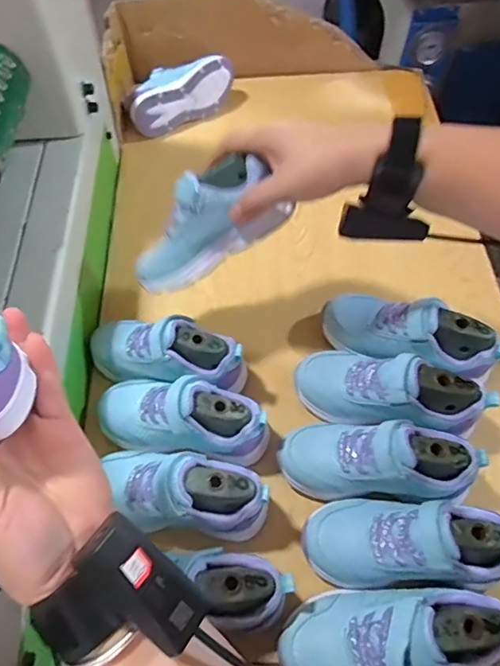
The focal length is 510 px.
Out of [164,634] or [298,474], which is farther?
[298,474]

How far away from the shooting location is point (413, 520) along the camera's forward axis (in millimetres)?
422

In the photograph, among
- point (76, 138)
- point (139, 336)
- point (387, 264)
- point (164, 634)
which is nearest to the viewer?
point (164, 634)

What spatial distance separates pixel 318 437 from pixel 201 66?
22.05 inches

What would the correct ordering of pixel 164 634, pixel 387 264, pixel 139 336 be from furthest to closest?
pixel 387 264
pixel 139 336
pixel 164 634

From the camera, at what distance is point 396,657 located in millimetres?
367

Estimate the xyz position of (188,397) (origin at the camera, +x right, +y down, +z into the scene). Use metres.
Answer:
(-0.057, 0.058, 0.458)

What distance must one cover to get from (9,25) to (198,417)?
0.411 metres

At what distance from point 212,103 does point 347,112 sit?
0.206 m

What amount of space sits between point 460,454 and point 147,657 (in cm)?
30.0

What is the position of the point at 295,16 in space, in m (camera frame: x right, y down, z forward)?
(0.067, -0.481, 0.776)

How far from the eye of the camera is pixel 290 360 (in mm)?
585

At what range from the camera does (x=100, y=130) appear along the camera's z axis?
63.0 cm

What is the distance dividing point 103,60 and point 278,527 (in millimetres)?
615

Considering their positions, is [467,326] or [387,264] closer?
[467,326]

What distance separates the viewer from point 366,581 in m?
0.433

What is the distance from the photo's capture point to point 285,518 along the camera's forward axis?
1.597 ft

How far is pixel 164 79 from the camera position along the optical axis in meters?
0.745

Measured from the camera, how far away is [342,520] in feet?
1.488

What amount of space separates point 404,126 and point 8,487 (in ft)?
1.197

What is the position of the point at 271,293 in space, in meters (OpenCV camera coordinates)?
(0.026, -0.052, 0.662)

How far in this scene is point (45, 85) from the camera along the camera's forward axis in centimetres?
51.5

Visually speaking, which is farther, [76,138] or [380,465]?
[76,138]
